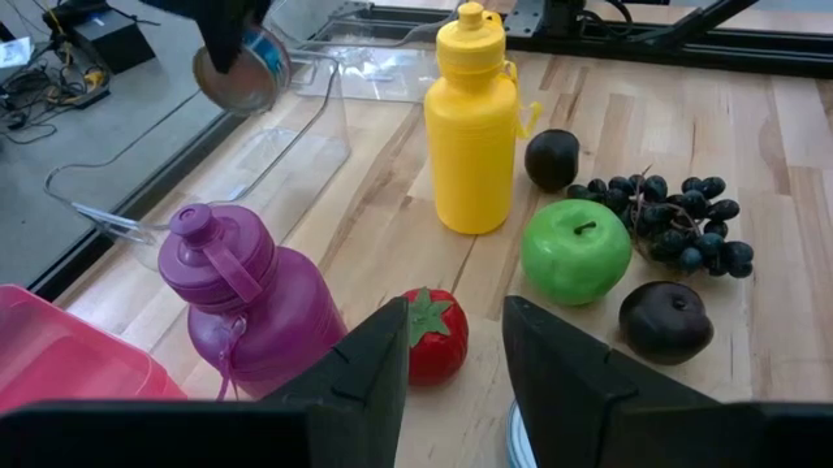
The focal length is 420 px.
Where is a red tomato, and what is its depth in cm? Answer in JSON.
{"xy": [435, 312], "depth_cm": 28.4}
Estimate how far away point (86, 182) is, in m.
2.000
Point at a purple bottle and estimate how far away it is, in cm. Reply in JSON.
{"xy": [264, 319], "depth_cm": 19.6}
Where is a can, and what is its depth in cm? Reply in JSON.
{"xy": [244, 90], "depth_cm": 39.3}
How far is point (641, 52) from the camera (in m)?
0.558
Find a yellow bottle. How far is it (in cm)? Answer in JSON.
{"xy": [473, 105], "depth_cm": 30.1}
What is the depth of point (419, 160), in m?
0.481
